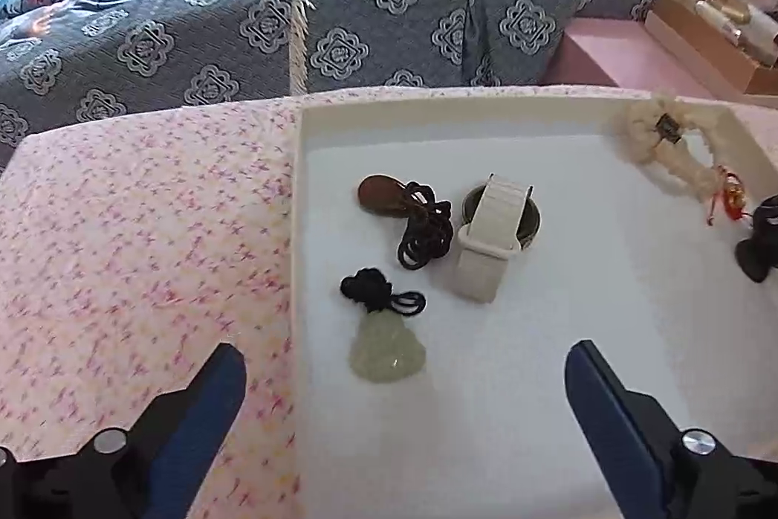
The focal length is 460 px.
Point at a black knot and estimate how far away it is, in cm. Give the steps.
Location: (367, 285)
Edge pixels: (347, 276), (416, 314)
Apparent size = √((416 − 347)² + (314 − 276)²) = 79 px
Physical size ≈ 3.7 cm
Depth = focal length × physical size ÷ apparent size = 460 × 3.7 ÷ 79 = 21.5 cm
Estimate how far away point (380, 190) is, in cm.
25.0
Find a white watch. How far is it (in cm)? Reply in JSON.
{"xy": [487, 242], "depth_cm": 19.6}
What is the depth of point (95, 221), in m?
0.247
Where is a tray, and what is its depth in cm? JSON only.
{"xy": [470, 453], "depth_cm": 17.5}
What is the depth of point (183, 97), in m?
0.575
